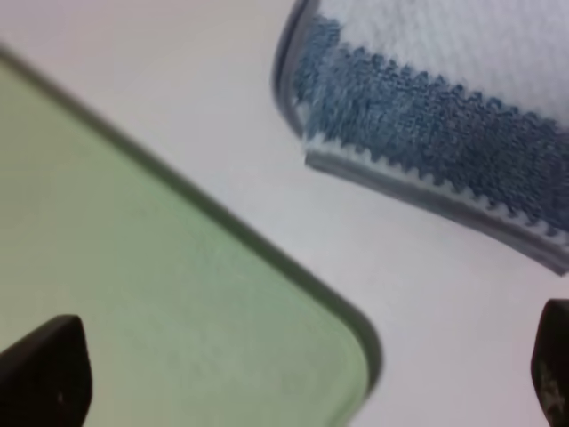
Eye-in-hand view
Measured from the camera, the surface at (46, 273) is 35.7 cm away.
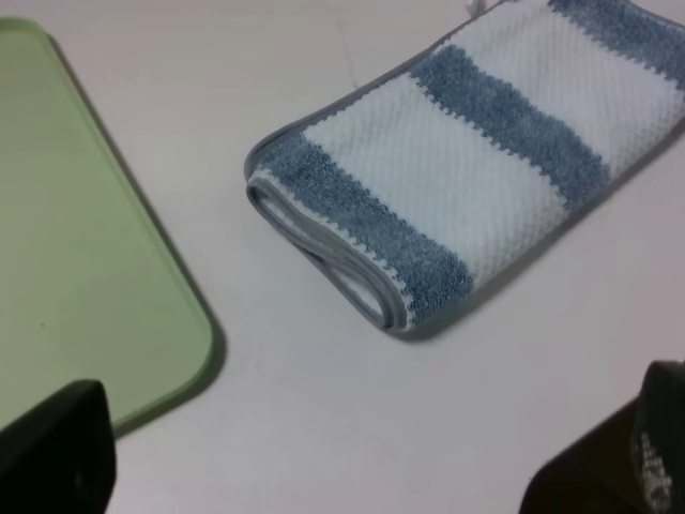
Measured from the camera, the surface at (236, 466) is 34.8 cm away.
